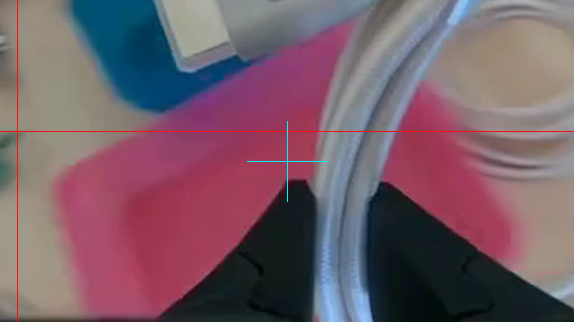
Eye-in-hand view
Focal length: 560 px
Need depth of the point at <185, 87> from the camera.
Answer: Estimated at 397 mm.
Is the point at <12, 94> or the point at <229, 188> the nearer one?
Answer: Pretty sure it's the point at <229, 188>.
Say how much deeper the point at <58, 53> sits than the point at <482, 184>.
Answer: Around 123 mm, I think.
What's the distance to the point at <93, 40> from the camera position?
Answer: Around 426 mm.
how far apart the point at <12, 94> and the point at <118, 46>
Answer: About 140 mm, straight-line.
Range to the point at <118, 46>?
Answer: Close to 433 mm.
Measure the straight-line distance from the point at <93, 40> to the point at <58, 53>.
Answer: Around 99 mm, point to point.
